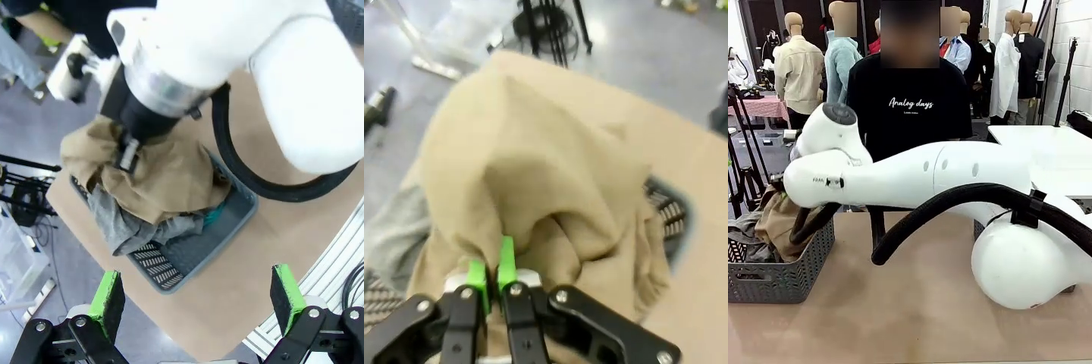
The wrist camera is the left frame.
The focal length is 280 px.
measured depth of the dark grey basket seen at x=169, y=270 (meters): 0.5
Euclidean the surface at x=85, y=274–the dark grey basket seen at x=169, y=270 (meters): 1.3
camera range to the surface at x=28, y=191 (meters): 1.8
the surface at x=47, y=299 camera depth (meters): 1.6
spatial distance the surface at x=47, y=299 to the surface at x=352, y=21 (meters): 2.1
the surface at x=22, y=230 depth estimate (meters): 1.8
